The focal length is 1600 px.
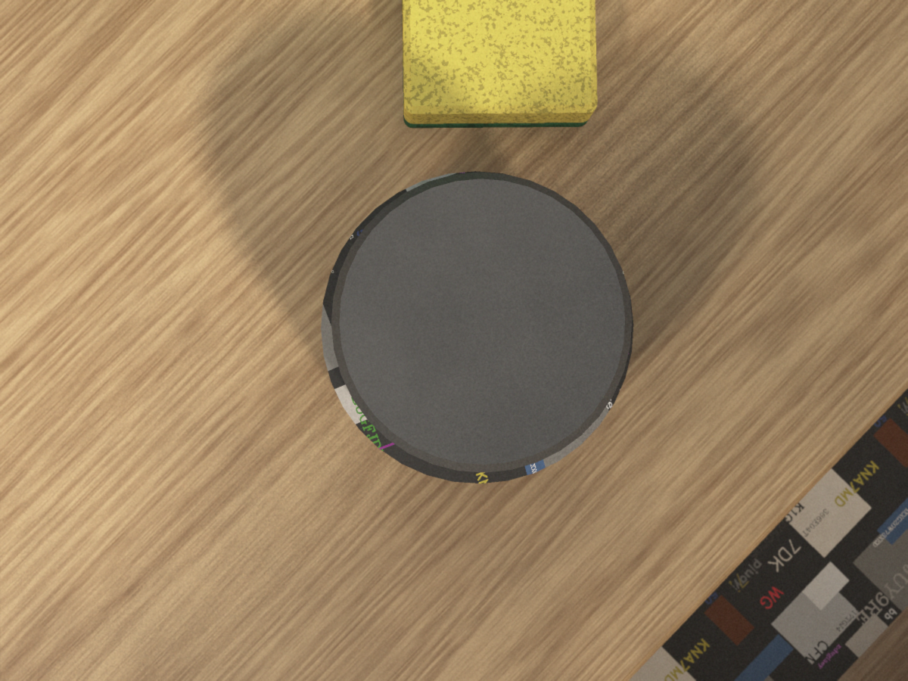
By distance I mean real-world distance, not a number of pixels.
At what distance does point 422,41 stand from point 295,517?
5.75 inches

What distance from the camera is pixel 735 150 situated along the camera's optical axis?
0.493m

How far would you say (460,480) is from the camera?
0.408 m

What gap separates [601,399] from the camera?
39.1 centimetres

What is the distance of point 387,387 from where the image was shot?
0.389 metres

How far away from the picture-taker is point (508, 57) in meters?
0.467

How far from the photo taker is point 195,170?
485 mm

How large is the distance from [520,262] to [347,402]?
0.189 feet

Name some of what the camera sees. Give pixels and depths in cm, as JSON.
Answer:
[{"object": "jar", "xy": [477, 327], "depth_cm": 39.1}]

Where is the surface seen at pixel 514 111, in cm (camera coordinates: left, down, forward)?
(-1.8, -6.7, 46.7)

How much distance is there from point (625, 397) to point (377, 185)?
0.099 metres

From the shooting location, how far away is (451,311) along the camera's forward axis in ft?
1.282

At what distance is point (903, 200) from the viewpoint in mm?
494

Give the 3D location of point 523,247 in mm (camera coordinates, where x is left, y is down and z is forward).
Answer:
(-17, -23, 393)

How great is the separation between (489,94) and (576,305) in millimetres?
99

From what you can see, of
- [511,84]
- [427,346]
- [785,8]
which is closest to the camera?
[427,346]

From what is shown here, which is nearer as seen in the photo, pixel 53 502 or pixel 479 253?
pixel 479 253
